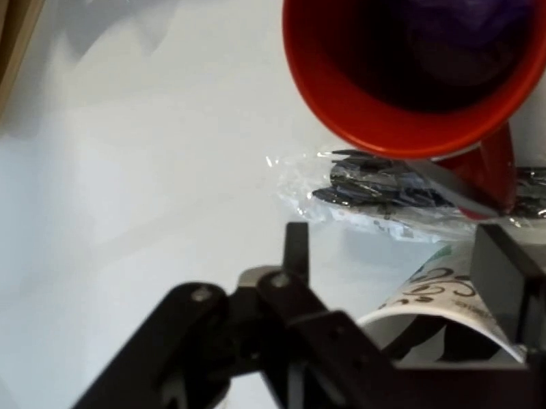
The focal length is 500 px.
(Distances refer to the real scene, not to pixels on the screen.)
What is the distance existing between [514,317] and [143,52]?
299 mm

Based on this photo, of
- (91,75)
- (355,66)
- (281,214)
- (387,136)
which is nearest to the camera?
(387,136)

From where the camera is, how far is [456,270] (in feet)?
0.727

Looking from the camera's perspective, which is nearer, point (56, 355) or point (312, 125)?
point (312, 125)

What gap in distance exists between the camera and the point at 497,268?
0.145 meters

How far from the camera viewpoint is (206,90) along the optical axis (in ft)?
1.094

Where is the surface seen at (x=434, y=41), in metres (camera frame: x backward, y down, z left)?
(-0.194, -0.064, -0.063)

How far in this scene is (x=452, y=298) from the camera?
191 mm

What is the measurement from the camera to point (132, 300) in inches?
17.33

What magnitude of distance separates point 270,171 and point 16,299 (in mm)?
359

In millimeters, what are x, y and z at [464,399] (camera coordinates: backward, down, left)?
(-86, 34, -33)

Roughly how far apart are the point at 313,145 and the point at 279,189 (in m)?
0.040

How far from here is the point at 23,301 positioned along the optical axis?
0.530 m

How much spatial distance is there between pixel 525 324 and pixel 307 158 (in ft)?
0.641

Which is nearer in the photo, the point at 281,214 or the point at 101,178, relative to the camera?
the point at 281,214

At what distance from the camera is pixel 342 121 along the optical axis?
180mm

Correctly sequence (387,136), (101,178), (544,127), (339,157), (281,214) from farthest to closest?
(101,178) > (281,214) > (339,157) > (544,127) > (387,136)

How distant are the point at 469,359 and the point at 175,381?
0.649 feet

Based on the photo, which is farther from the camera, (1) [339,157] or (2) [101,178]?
(2) [101,178]

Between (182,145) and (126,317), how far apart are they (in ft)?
0.600

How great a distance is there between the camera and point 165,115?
358mm

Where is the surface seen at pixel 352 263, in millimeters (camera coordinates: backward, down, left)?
(-318, 38, -51)

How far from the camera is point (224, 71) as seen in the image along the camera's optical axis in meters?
0.322
